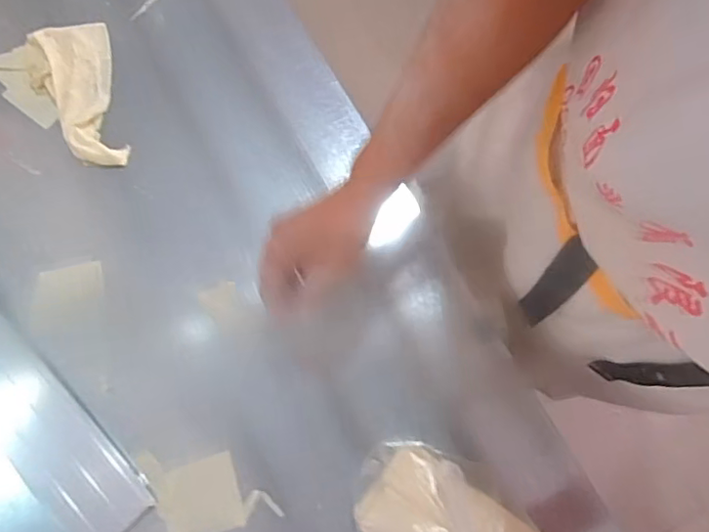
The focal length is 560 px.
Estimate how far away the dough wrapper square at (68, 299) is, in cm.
64.6
